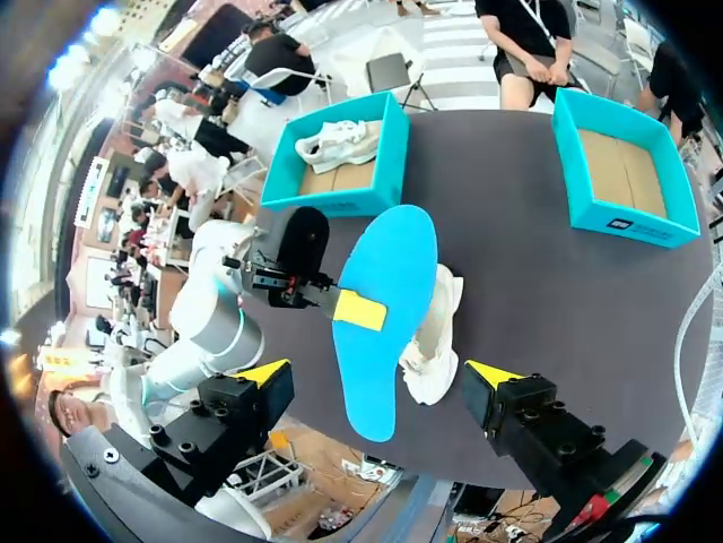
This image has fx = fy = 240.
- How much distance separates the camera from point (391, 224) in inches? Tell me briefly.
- Depth: 8.3 in.
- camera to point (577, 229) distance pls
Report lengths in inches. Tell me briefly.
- Roughly 14.7 in.
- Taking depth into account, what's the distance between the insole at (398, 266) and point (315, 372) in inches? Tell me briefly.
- approx 21.4 in
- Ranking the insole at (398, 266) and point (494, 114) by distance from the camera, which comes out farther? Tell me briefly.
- Farther: point (494, 114)
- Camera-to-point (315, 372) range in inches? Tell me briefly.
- Looks like 24.6 in.
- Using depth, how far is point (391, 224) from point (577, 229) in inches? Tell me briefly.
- Roughly 17.9 in in a straight line.
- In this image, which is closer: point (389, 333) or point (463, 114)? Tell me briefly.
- Point (389, 333), it seems.
